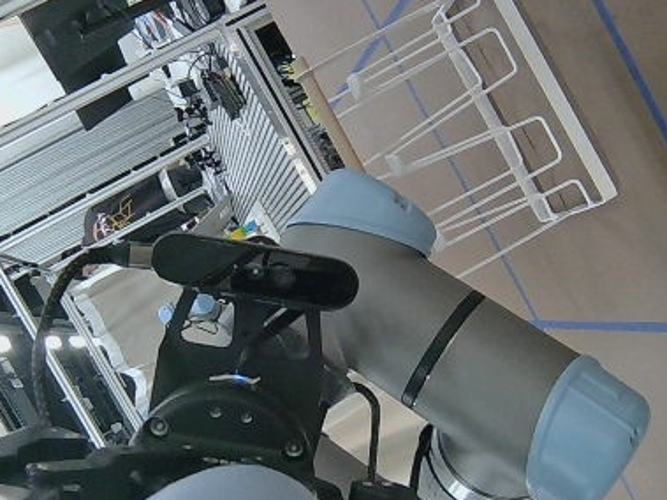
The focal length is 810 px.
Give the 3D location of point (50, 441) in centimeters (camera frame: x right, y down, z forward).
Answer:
(-9.5, 6.4, 26.7)

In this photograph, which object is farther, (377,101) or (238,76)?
(238,76)

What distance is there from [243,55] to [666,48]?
4.946 ft

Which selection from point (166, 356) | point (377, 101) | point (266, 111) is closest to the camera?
point (166, 356)

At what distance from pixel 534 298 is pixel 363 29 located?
1.291ft

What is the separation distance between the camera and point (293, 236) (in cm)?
50.4

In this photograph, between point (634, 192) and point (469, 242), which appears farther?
point (469, 242)

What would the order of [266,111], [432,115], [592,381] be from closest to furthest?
[592,381], [432,115], [266,111]

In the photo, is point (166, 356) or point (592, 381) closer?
point (166, 356)

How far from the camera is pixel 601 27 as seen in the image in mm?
606

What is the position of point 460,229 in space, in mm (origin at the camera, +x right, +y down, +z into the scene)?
(163, -26, 1054)

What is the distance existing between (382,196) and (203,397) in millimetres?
218

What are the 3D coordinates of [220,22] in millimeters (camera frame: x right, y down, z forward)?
(-268, -540, 1966)

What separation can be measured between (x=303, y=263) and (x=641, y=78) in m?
0.369

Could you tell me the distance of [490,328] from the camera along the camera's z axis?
0.467m

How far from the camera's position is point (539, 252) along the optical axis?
89.0 cm

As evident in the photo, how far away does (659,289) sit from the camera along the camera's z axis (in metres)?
0.711

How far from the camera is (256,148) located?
233.7 centimetres

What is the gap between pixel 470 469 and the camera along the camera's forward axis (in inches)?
20.10

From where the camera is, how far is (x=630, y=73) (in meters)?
0.601

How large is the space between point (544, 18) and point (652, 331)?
0.303 meters

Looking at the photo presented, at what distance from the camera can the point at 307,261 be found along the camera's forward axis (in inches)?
13.30

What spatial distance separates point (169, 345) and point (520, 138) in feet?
1.761
